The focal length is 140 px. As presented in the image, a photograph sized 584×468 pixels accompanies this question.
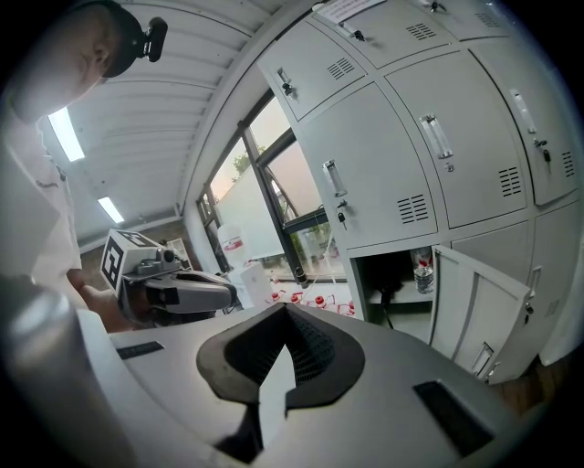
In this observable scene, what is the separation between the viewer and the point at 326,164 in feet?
1.258

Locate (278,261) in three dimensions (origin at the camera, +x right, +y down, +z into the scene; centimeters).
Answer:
(-16.8, 39.1, 185.5)

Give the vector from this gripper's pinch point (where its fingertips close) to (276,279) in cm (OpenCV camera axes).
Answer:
(-19.1, 58.9, 176.0)

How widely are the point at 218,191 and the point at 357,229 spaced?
2.760m

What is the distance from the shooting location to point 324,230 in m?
1.302

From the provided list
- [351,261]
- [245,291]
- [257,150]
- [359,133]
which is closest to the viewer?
[359,133]

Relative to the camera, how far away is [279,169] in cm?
146.3

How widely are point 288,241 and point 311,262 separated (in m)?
0.357

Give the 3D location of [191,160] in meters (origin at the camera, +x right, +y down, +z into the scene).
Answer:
(-1.684, -1.228, 1.870)

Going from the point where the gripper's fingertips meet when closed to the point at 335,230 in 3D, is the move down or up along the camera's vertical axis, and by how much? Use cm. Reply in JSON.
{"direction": "up", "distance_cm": 6.1}

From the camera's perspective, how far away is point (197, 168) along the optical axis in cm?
211.2

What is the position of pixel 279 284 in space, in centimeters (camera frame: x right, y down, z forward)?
(-14.9, 67.1, 173.3)

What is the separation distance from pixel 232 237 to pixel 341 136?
123.6 centimetres

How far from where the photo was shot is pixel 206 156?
1.927m

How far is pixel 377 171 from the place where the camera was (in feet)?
1.004

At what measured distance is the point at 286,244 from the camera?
157.2 centimetres

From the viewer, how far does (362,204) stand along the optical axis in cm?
35.6

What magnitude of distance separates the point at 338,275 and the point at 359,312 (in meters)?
0.823

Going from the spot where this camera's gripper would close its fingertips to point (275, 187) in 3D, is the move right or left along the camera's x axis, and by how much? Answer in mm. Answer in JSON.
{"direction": "left", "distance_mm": 179}

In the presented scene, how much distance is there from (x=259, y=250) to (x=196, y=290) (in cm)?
199.2

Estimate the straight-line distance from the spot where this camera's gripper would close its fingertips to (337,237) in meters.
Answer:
0.365

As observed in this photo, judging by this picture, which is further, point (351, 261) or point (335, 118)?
point (351, 261)

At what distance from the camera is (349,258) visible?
0.426 metres

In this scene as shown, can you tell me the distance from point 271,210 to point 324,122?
1.256 m

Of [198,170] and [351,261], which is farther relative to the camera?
[198,170]

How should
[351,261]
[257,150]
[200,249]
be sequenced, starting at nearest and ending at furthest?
1. [351,261]
2. [257,150]
3. [200,249]
